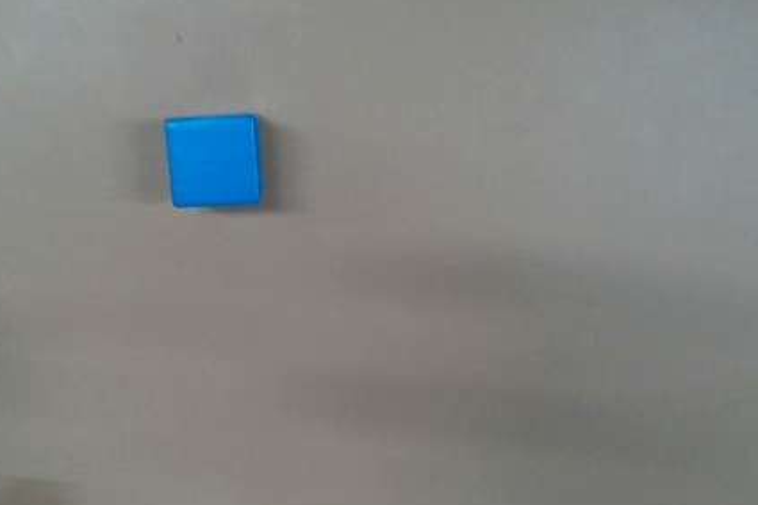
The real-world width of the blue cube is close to 5.2 cm.
